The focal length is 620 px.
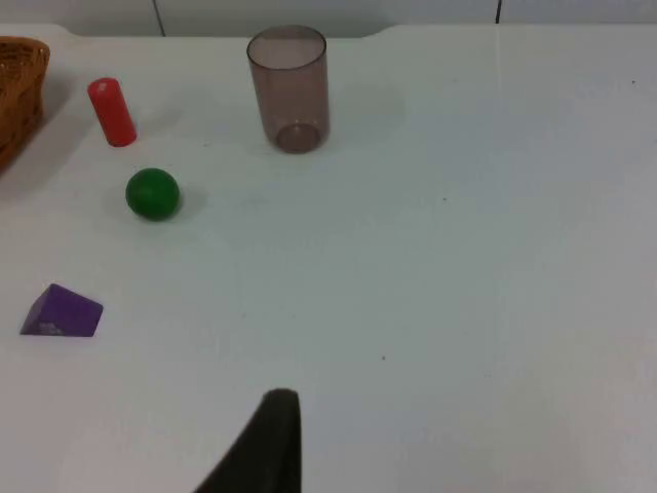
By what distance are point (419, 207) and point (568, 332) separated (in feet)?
0.54

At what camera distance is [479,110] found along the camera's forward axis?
630 mm

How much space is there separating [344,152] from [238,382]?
0.26 meters

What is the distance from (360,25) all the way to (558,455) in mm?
556

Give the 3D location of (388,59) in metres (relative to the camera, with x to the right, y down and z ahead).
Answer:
(0.069, -0.230, 0.704)

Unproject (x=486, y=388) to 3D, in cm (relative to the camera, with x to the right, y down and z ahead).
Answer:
(10.7, 8.4, 42.5)

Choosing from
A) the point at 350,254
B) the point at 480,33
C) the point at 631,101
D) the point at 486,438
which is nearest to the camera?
the point at 486,438

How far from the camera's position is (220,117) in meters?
0.65

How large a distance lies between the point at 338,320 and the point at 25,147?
0.39 meters

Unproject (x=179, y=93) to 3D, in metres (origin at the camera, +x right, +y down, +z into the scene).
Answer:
(-0.161, -0.186, 0.686)

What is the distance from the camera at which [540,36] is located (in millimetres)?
712

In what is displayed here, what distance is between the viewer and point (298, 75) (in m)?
0.53

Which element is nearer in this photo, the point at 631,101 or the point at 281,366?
the point at 281,366

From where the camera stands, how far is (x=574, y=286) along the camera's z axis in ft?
1.56

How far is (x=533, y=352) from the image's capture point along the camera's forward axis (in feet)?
1.45

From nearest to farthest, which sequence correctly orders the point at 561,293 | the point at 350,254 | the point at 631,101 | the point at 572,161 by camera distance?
1. the point at 561,293
2. the point at 350,254
3. the point at 572,161
4. the point at 631,101

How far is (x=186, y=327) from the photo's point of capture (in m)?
0.48

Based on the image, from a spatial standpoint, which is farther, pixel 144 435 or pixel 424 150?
pixel 424 150

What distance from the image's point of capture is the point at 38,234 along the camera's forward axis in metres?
0.56

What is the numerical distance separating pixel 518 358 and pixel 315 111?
28.3 cm

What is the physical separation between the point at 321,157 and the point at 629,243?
0.911 ft

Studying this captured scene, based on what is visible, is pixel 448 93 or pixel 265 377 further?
pixel 448 93

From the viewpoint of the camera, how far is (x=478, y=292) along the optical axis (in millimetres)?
479
